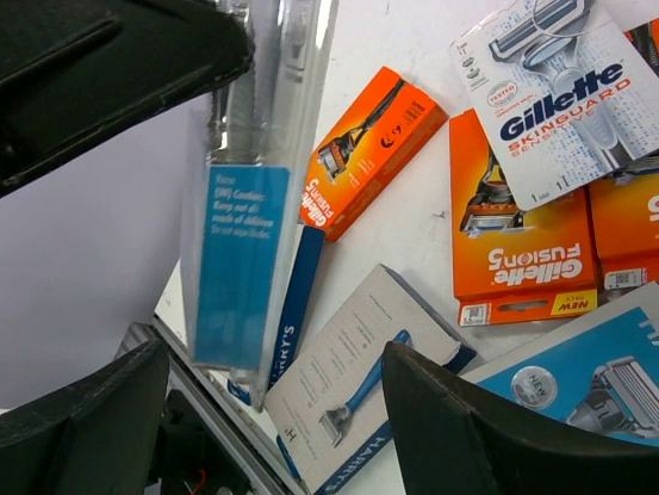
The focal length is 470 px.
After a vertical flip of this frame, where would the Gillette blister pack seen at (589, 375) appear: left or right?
right
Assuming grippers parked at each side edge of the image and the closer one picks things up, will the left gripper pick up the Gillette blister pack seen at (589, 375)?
no
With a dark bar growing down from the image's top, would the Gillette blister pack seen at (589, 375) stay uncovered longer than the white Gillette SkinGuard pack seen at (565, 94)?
yes
